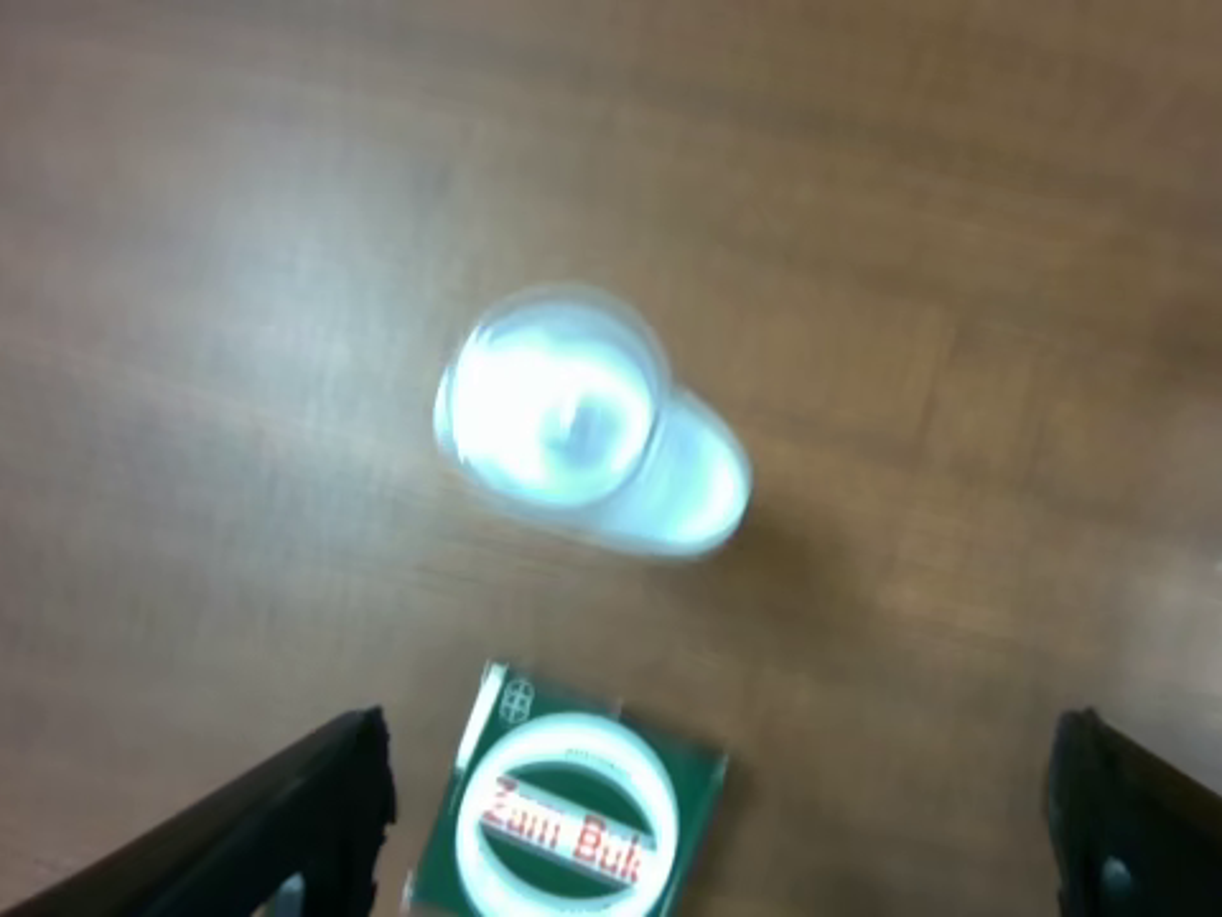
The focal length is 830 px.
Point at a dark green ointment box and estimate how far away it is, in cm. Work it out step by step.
Location: (574, 818)
Opposite edges: (450, 782), (688, 867)
Size in the image = sqrt((688 - 450)**2 + (867 - 782)**2) = 253 px
Physical size ~ 6.4 cm
Depth = focal length * physical size / size in the image = 830 * 6.4 / 253 = 21.0 cm
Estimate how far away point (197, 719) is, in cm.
23.2
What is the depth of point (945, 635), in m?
0.247
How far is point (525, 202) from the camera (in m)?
0.256
